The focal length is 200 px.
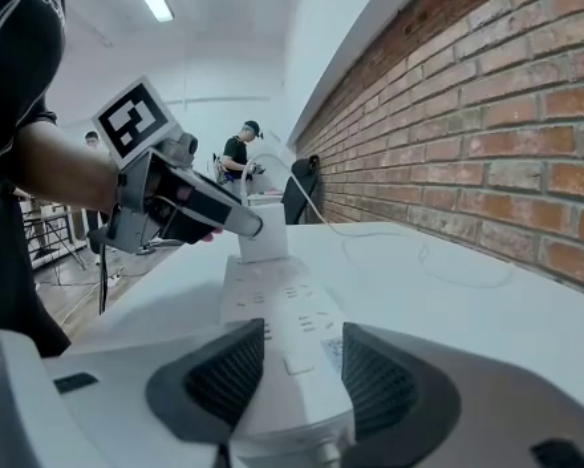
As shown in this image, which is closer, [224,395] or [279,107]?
[224,395]

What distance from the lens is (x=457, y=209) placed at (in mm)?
371

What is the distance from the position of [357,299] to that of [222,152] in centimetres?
288.6

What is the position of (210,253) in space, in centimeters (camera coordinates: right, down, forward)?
(-15.9, 3.8, 37.6)

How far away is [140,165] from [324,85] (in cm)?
116.7

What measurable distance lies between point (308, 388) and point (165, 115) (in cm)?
22.9

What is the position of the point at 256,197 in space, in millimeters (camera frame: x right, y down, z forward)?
(-368, -379, 2044)

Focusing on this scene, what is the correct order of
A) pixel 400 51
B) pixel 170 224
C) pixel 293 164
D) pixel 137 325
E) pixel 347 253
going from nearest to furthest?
pixel 137 325, pixel 170 224, pixel 347 253, pixel 400 51, pixel 293 164

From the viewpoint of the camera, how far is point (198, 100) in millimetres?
2384

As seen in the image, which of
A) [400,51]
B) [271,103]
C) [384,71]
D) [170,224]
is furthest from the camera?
[271,103]

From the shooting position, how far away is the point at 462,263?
27.8 cm

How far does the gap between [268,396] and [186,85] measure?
3.483 meters

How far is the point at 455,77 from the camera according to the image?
0.302 metres

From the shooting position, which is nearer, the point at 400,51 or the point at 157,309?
the point at 157,309

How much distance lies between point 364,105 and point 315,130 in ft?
2.979

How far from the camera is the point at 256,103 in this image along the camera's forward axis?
249.9cm

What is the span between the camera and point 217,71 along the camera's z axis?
90.46 inches

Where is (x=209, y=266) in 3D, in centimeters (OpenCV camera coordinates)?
(-13.5, 5.4, 31.3)

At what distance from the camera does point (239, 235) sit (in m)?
0.224

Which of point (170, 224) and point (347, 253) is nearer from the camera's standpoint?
point (170, 224)

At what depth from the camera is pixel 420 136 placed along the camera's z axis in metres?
0.463

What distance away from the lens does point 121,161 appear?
0.448 ft

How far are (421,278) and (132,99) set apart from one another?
15.45 inches
